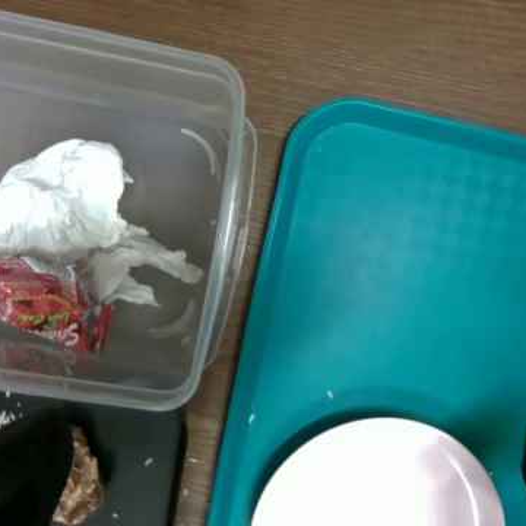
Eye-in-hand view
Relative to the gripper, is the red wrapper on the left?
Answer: Yes
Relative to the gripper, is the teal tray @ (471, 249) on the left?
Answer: No
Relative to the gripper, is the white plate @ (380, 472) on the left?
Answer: No
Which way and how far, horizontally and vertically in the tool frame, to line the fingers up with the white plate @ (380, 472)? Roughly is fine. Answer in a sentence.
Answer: To center the white plate @ (380, 472) on the tool axis, the gripper moves 62 mm to the right and 223 mm down.
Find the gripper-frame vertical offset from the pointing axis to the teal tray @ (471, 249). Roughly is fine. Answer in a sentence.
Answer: The up/down offset of the teal tray @ (471, 249) from the tool axis, in gripper coordinates, is 75 mm down.
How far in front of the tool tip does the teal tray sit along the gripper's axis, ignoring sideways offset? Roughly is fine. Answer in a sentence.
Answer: Along the tool axis, the teal tray sits beyond the tool tip by 256 mm.
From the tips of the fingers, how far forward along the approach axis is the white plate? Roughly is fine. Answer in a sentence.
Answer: To be level with the white plate, the gripper must still advance 178 mm.
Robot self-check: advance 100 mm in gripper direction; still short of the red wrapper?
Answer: Yes
